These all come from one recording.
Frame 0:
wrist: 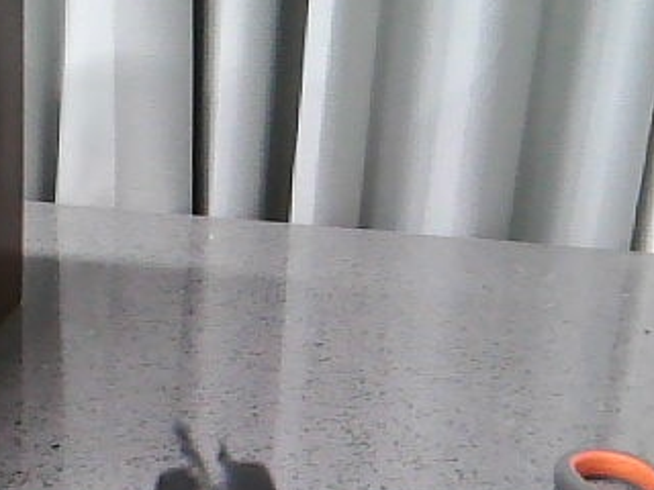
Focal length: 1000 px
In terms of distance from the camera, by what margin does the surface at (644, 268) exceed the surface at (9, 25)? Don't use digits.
twenty-five centimetres

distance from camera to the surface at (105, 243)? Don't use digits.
sixty-seven centimetres

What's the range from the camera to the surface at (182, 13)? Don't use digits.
seventy-three centimetres

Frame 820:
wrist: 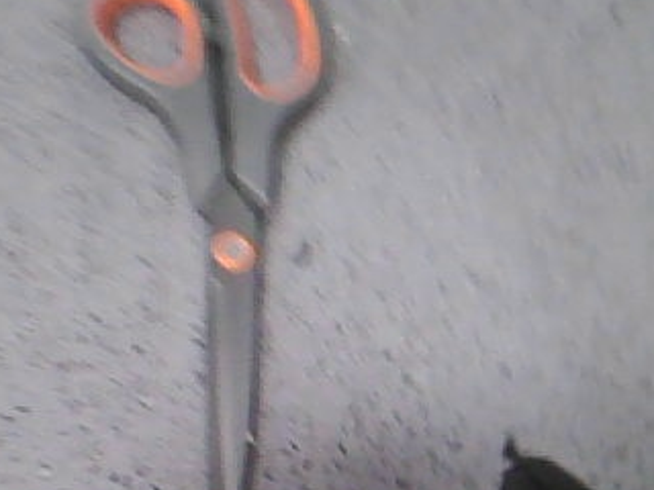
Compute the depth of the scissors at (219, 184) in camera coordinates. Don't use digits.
thirty centimetres

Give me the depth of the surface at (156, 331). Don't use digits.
twenty-eight centimetres

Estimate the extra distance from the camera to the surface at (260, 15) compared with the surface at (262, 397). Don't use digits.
six centimetres

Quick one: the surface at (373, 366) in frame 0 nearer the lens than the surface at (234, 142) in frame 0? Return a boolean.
true

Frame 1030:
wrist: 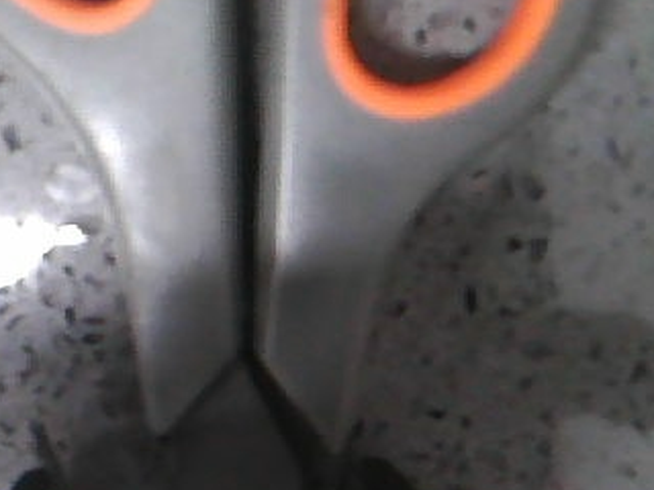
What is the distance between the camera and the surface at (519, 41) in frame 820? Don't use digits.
thirty-five centimetres

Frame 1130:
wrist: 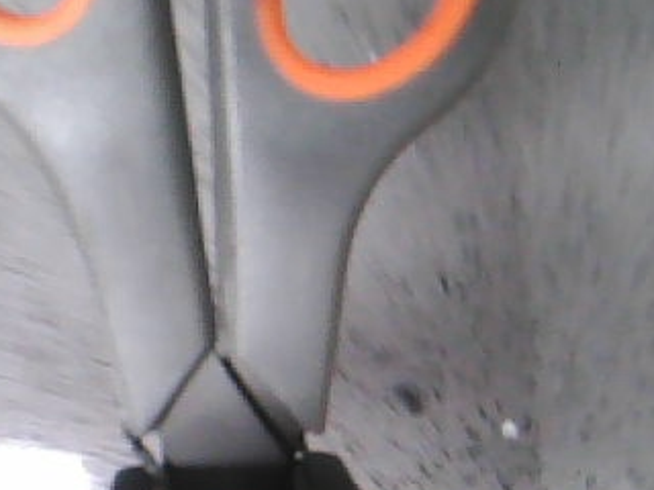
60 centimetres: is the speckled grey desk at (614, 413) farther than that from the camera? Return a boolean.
false

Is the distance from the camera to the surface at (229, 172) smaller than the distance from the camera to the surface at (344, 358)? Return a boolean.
true

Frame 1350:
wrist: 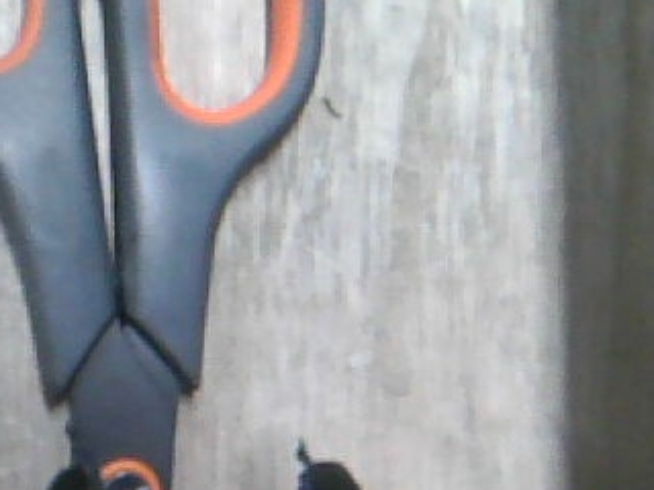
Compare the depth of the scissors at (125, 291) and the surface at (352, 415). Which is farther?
the surface at (352, 415)

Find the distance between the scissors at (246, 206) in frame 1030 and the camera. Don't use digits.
eleven centimetres

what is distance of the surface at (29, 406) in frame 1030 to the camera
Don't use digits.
twelve centimetres

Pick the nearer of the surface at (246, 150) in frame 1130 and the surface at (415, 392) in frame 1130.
the surface at (246, 150) in frame 1130

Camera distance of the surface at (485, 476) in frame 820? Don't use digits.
twenty-eight centimetres

